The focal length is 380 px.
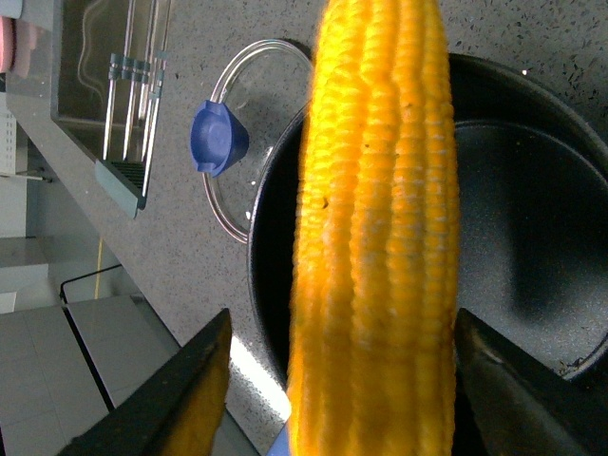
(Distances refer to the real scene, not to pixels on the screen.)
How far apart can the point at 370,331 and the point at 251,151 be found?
26.5 centimetres

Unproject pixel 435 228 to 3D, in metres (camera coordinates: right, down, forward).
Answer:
(0.033, -0.001, 0.095)

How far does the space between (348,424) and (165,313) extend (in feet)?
1.444

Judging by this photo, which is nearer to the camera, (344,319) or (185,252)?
(344,319)

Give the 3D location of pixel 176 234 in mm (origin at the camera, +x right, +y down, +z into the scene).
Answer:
(-151, 2, 446)

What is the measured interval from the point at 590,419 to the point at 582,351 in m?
0.123

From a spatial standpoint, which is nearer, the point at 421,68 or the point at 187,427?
the point at 187,427

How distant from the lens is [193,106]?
402 mm

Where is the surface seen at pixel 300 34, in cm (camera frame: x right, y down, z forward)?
(-0.3, -14.7, 27.9)

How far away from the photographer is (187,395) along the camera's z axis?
0.071 m

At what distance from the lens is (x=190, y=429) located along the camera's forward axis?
73 mm

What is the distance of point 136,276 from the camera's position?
0.550m

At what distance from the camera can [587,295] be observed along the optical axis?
0.518ft

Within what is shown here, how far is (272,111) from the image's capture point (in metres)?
0.307

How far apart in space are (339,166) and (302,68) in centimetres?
20.7

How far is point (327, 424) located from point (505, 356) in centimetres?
4.3

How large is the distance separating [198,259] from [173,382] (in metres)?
0.348

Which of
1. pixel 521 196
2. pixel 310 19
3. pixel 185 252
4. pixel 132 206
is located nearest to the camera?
pixel 521 196

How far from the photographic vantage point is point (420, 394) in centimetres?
8.8

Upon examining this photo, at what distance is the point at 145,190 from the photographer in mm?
502

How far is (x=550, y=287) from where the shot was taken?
167 millimetres

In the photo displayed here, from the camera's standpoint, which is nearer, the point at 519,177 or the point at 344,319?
the point at 344,319

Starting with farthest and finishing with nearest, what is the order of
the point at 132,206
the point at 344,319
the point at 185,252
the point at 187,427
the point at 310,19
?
the point at 132,206, the point at 185,252, the point at 310,19, the point at 344,319, the point at 187,427
